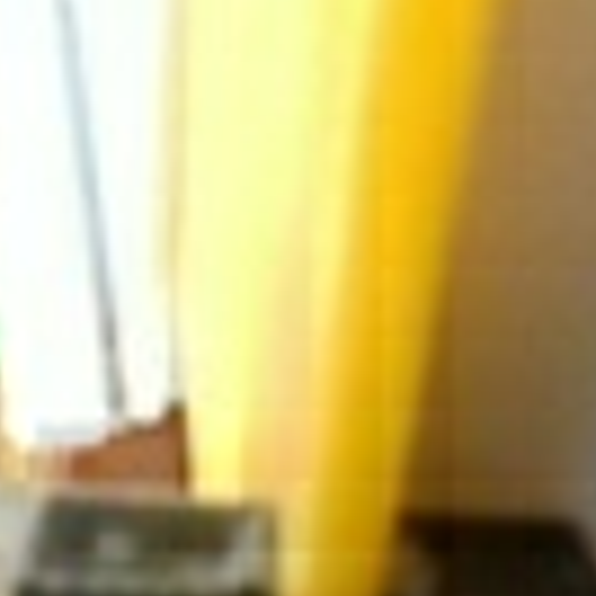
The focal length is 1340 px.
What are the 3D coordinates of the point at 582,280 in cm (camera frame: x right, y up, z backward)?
(1.0, 0.1, -4.8)

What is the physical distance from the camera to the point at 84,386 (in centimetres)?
12.4

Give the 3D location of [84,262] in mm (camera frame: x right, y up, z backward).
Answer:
(-20, 3, -129)

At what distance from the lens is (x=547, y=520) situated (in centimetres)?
5.4

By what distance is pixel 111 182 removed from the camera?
131mm

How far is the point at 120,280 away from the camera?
0.13 meters

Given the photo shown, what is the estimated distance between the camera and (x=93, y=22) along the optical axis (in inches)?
5.47

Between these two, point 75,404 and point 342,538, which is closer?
point 342,538

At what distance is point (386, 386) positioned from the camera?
0.140 feet

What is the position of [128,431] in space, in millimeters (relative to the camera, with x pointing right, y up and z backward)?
(-17, -13, -134)

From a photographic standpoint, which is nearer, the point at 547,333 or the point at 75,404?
the point at 547,333

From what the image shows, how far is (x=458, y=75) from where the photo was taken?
0.128 feet

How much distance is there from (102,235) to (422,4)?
9.4 centimetres

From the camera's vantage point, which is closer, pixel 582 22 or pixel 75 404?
pixel 582 22

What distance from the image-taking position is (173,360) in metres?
0.12

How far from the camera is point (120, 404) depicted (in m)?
0.13
